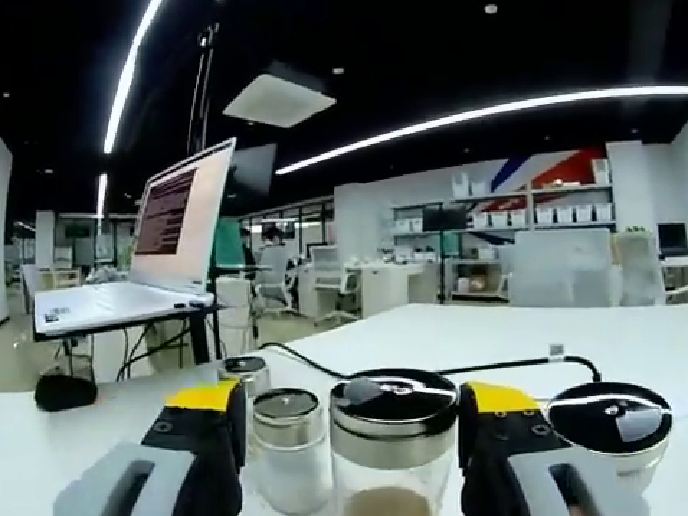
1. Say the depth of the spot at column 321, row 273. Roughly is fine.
3.9 m
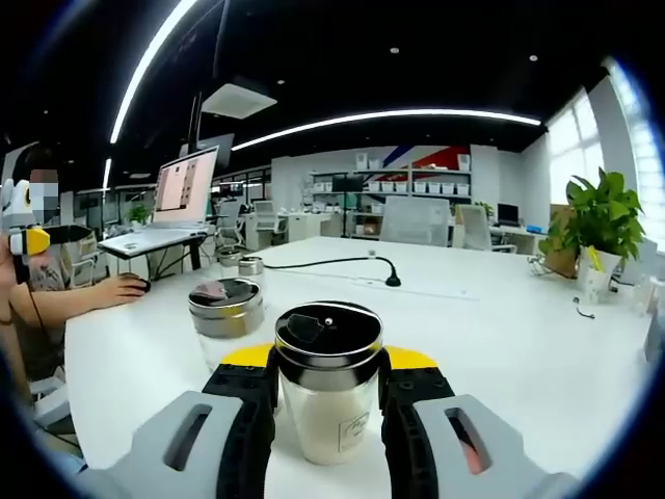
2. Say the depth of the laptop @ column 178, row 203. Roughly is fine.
0.6 m
